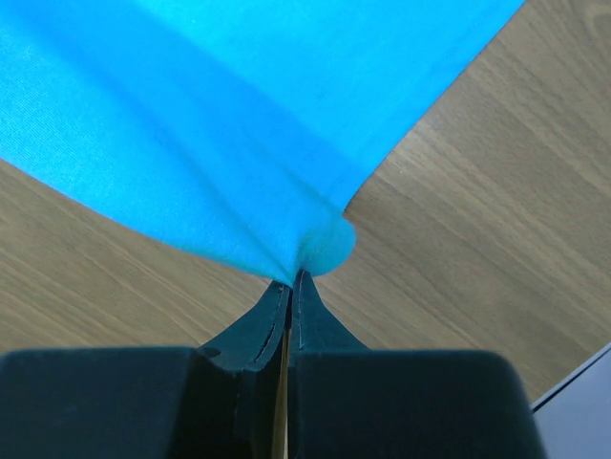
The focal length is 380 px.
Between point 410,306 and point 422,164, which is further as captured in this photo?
point 410,306

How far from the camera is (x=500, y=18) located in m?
0.183

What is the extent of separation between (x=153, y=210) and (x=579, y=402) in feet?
0.963

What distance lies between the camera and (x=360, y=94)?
0.194m

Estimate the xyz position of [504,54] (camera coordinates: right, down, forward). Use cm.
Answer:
(10.0, -8.9, 18.8)

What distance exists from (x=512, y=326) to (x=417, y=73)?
0.538 ft

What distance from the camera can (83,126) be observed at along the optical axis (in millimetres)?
205

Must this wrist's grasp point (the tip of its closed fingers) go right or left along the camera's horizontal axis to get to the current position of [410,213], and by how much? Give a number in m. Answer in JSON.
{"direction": "right", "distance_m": 0.064}

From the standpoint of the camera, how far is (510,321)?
235 mm

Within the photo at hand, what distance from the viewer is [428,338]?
24.2 cm

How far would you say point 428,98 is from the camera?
0.645 ft

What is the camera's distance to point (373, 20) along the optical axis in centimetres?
18.2

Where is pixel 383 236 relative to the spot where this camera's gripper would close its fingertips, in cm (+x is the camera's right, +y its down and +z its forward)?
(5.0, -1.7, 7.3)

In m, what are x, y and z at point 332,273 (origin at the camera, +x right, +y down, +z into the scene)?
(0.015, 0.025, 0.232)

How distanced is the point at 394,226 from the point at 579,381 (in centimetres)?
16.2

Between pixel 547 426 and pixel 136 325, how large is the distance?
0.929 feet

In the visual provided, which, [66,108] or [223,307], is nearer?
[66,108]

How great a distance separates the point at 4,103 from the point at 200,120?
110 mm

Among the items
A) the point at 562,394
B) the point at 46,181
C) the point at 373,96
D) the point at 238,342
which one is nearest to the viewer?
the point at 238,342

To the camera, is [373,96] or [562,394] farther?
[562,394]

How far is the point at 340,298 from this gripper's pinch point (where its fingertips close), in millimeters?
94

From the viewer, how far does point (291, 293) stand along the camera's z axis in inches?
4.69

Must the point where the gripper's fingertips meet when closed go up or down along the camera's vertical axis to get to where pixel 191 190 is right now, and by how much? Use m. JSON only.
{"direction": "up", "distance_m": 0.042}

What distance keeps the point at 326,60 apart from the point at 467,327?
0.180 meters

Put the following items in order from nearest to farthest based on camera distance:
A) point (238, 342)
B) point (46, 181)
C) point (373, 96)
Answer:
point (238, 342) < point (373, 96) < point (46, 181)

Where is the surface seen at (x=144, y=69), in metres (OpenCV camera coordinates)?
(-0.083, -0.083, 0.192)

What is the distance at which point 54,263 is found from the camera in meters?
0.243
